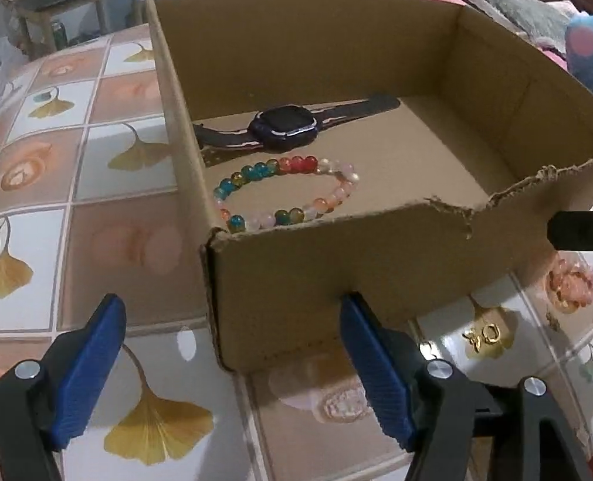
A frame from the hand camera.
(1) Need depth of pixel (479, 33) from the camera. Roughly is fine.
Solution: About 27 centimeters
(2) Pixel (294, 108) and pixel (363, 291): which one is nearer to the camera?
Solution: Pixel (363, 291)
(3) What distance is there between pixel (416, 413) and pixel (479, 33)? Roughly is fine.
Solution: About 34 centimeters
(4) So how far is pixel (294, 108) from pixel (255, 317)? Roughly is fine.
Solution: About 21 centimeters
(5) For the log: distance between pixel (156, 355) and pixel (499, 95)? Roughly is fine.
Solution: About 35 centimeters
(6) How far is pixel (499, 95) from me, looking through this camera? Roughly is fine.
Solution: About 28 centimeters
